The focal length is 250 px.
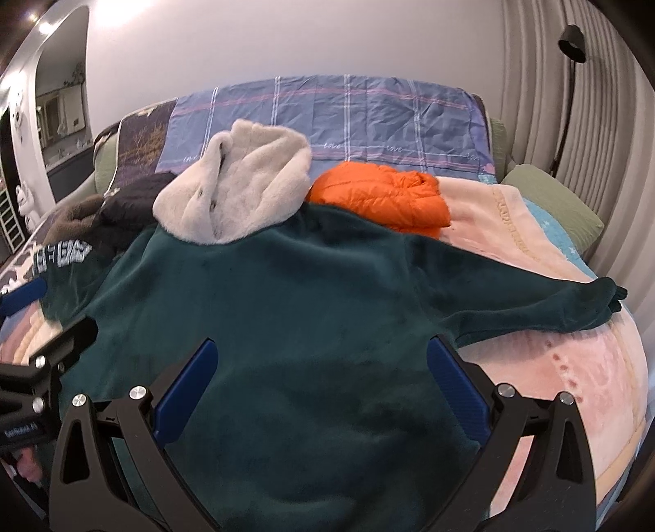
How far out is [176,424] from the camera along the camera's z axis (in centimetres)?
6.3

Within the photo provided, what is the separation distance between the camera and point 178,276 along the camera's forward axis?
0.291m

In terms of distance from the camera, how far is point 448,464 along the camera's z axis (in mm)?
122

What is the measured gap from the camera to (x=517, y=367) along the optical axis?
20.0 cm

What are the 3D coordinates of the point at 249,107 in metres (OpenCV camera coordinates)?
(-0.336, -0.712, 0.925)

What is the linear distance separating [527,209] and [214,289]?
0.843m

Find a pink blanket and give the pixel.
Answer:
(573, 368)

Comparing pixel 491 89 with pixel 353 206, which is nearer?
pixel 353 206

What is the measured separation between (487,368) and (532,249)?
1.592 ft

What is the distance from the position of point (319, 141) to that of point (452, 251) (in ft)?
2.666

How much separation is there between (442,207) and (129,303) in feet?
1.542

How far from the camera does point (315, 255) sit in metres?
0.309

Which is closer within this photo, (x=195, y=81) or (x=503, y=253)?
(x=503, y=253)

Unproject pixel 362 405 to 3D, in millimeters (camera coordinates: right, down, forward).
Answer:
(31, 115, 184)

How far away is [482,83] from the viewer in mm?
939

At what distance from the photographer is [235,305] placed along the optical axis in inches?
10.87

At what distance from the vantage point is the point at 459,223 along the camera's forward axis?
57.2 cm

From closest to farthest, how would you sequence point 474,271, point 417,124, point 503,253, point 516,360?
point 516,360, point 474,271, point 503,253, point 417,124
